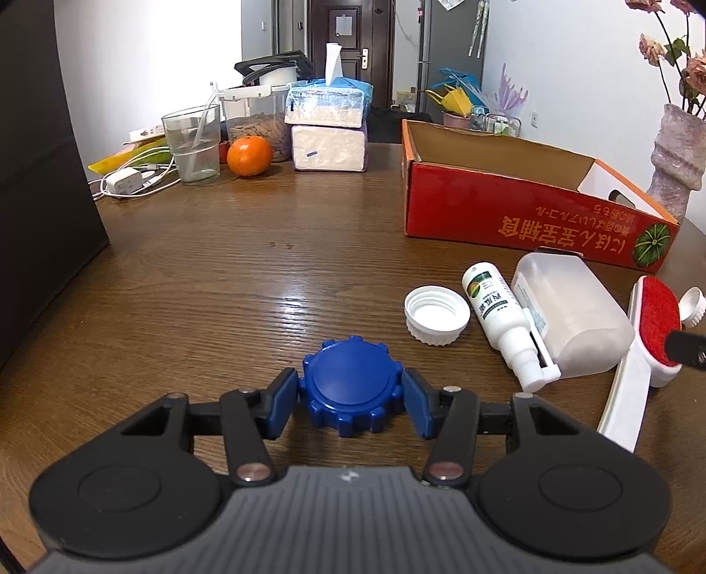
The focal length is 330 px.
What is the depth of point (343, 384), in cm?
14.6
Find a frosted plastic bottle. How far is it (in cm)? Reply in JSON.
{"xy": [573, 316], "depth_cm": 16.0}
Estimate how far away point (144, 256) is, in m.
0.274
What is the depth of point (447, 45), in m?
2.178
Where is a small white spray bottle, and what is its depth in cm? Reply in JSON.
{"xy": [505, 324], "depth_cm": 17.7}
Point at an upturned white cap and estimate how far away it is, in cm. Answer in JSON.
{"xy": [436, 315], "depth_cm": 20.0}
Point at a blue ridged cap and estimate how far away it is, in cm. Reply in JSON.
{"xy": [350, 383], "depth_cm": 14.6}
